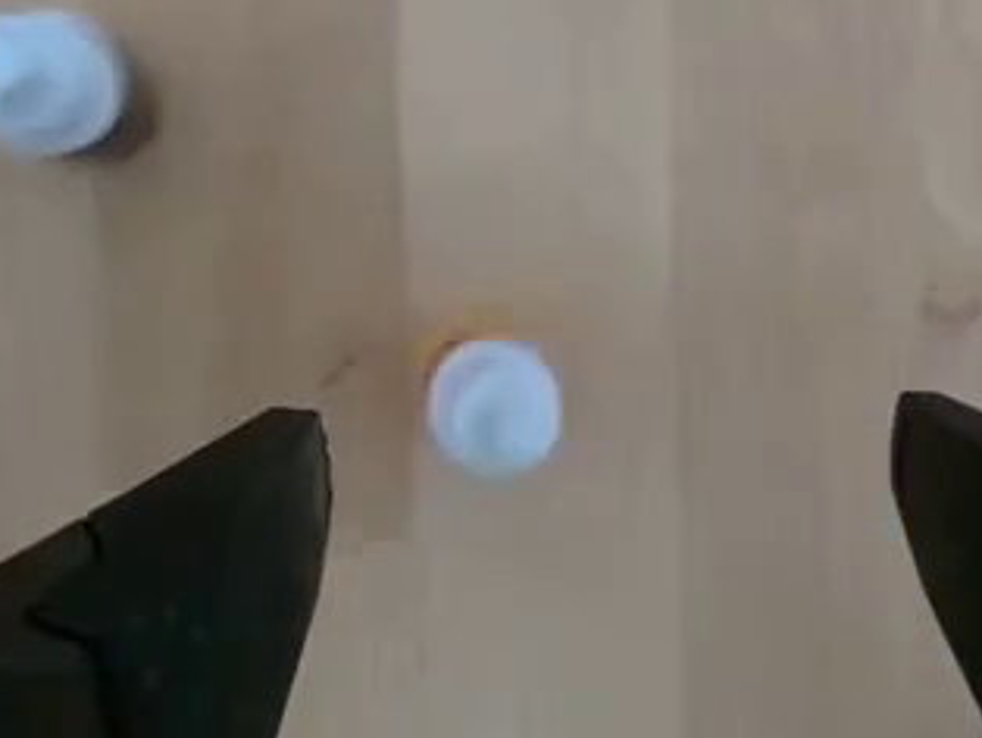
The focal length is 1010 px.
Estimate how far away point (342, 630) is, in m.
0.17
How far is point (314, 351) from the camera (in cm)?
16.8
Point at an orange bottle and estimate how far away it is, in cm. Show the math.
Pixel: (498, 408)
Opposite edges: (494, 339), (494, 476)
Apparent size = 476 - 339 = 137 px
Physical size: about 1.8 cm
Distance from the camera = focal length * physical size / apparent size = 1010 * 1.8 / 137 = 13.3 cm
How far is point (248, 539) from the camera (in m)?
0.08
